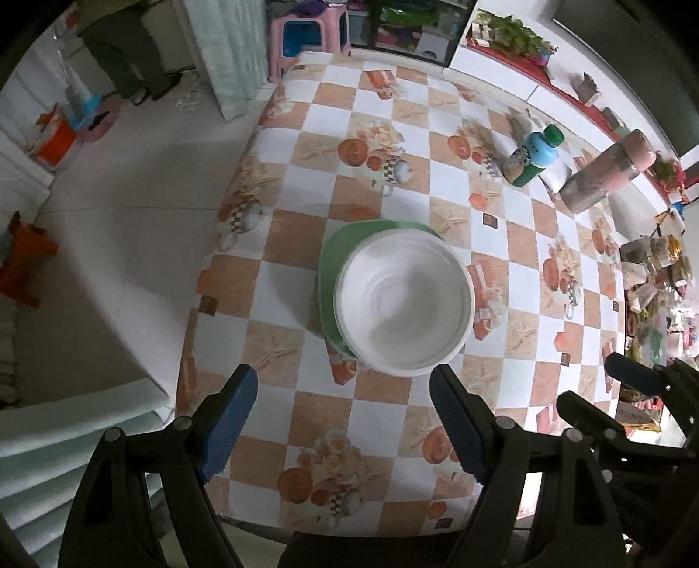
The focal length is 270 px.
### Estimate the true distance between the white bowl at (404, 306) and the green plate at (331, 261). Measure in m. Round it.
0.09 meters

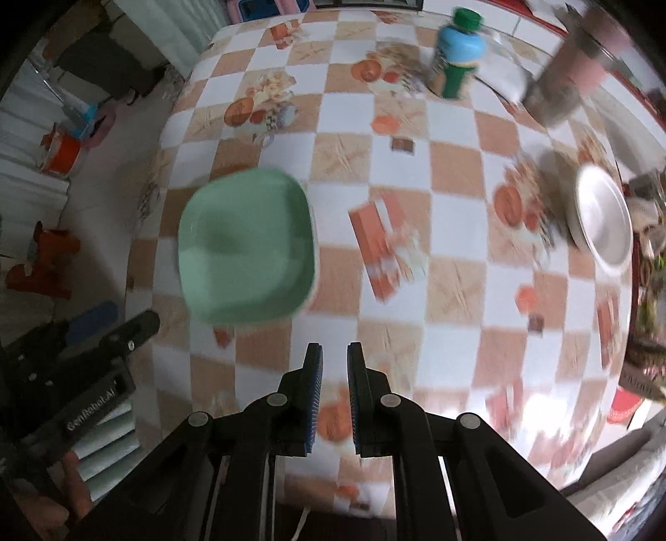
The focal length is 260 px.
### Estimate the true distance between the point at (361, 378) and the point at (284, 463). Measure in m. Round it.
0.23 meters

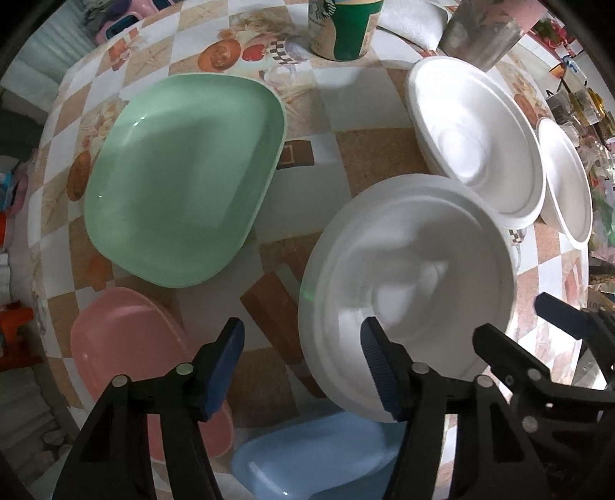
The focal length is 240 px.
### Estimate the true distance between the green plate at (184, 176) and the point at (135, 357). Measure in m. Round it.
0.14 meters

